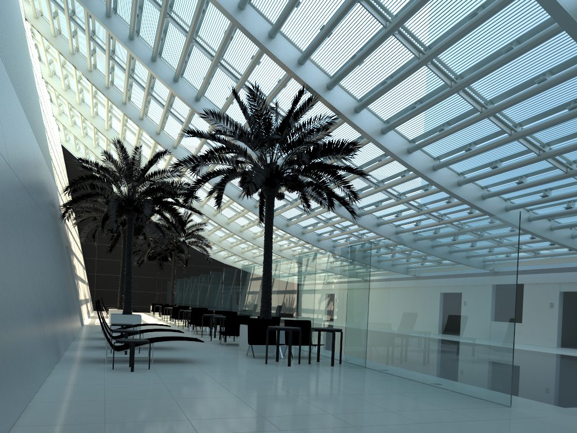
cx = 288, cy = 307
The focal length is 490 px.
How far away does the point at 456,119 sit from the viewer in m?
12.2

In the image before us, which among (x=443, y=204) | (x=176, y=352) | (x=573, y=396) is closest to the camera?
(x=573, y=396)

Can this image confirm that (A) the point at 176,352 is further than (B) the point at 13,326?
Yes

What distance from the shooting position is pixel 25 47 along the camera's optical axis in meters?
17.5

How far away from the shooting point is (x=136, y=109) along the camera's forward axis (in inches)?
898

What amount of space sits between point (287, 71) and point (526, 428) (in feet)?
35.2

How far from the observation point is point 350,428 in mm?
5095

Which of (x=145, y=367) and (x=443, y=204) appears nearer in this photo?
(x=145, y=367)

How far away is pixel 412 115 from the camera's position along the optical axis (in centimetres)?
1225

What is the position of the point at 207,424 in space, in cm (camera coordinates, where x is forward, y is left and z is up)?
(497, 82, -118)

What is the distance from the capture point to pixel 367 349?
404 inches

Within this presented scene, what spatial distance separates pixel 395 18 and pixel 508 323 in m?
6.85

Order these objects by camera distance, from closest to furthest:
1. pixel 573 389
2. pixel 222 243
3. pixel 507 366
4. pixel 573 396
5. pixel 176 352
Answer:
pixel 507 366 < pixel 573 396 < pixel 573 389 < pixel 176 352 < pixel 222 243

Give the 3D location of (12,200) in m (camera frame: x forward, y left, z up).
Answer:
(7.24, 4.07, 1.58)

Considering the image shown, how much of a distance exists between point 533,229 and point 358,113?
22.6 ft

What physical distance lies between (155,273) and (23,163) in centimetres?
3224

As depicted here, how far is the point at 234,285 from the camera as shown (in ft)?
68.6

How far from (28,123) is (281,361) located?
8.95 metres

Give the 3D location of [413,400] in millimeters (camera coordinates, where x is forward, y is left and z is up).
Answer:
(6809, -1730, -1283)

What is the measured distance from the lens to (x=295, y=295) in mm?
14252

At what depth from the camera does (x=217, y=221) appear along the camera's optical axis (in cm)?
3041

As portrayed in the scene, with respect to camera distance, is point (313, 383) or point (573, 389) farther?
point (573, 389)

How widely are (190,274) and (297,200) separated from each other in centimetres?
2190
